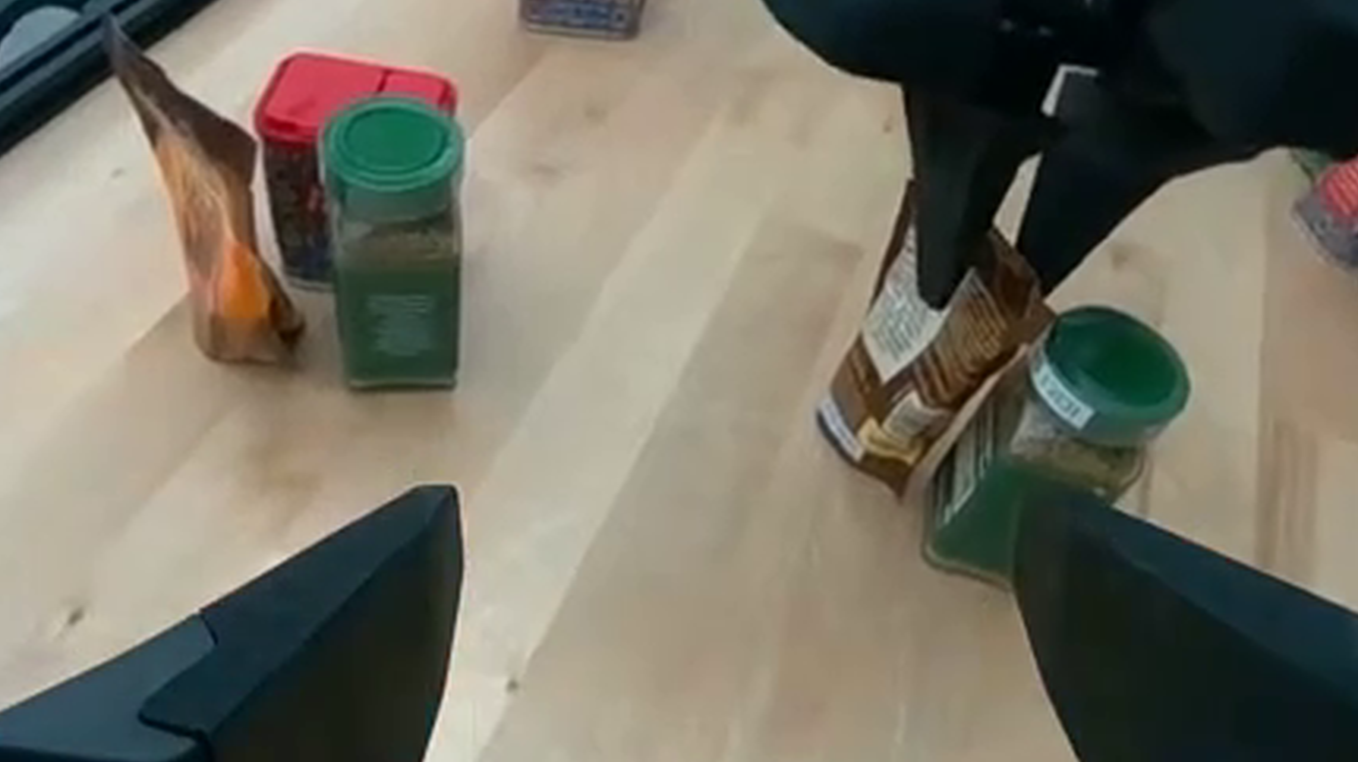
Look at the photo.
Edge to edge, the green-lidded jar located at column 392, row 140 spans 4 centimeters.
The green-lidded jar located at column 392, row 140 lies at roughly 31 centimeters from the camera.
